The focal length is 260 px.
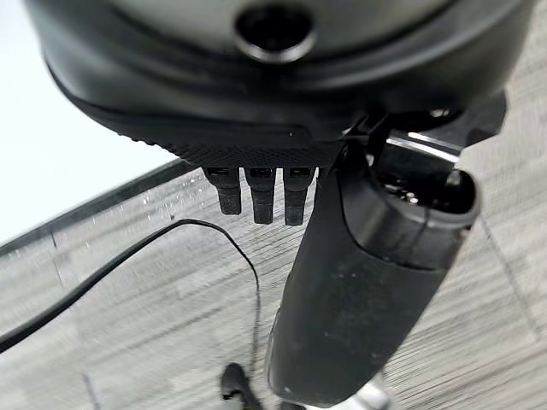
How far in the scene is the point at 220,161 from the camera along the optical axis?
0.087 metres

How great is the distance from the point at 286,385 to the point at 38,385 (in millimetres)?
888

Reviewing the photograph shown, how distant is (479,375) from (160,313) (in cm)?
71.7

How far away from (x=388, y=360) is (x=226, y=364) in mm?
609

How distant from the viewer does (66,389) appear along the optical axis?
24.24 inches

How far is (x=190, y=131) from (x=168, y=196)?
615mm

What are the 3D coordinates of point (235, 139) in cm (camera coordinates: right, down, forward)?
(-1.4, -2.1, 7.1)

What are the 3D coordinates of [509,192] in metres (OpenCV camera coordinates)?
(0.491, -0.049, 0.568)

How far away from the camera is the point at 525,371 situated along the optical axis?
21.10 inches

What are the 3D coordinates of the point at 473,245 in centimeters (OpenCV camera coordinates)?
(40.8, 6.7, 56.7)

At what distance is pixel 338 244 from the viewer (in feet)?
0.203

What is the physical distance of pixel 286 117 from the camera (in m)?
0.061

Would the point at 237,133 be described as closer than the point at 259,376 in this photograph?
Yes

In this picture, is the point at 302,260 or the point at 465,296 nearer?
the point at 302,260

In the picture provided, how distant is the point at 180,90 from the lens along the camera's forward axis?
0.059 meters

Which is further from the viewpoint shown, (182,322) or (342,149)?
(182,322)

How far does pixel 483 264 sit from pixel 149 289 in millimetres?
757

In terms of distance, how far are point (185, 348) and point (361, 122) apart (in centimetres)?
67.9

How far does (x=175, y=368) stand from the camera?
59.6cm

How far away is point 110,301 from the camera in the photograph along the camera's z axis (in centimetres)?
62.1

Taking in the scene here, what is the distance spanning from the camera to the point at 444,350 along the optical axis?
555 mm
